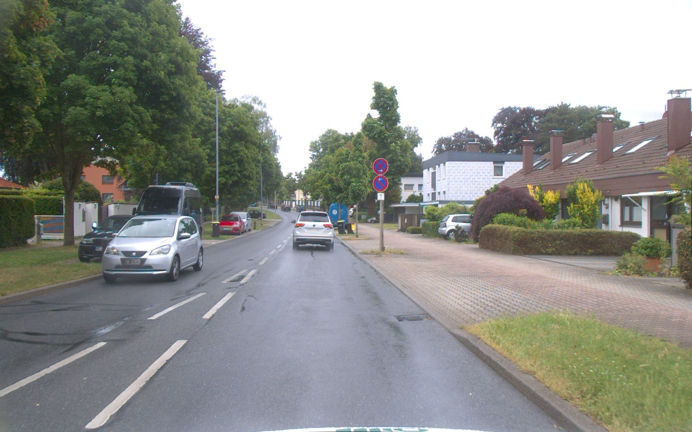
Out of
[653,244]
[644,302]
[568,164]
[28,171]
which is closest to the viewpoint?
[644,302]

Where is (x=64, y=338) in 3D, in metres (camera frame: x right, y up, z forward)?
(-3.65, -1.52, 7.40)

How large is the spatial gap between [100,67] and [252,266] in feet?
31.1

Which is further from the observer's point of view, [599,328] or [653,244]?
[653,244]

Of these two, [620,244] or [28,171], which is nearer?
[620,244]

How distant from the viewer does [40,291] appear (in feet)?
36.7

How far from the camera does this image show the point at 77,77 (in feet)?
63.3

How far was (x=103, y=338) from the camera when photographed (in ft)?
23.9

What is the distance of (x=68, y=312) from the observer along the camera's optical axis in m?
9.30

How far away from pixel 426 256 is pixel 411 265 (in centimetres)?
363

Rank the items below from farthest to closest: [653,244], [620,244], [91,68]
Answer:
[620,244]
[91,68]
[653,244]

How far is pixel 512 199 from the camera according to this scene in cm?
2946

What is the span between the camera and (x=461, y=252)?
831 inches

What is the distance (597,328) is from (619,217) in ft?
68.4

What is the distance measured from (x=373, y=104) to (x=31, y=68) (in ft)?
47.5

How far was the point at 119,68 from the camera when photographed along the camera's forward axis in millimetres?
20414

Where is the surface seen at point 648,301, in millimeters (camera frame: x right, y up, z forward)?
(4710, -1339, 9232)

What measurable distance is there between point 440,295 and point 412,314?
1.81 m

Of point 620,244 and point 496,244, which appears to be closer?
point 620,244

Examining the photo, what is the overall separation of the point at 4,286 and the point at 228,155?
31.1 m

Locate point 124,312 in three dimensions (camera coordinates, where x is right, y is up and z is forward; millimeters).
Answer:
(-3580, -1507, 9177)

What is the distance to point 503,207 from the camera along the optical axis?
29.5 meters

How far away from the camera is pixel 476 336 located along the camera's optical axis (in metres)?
6.79
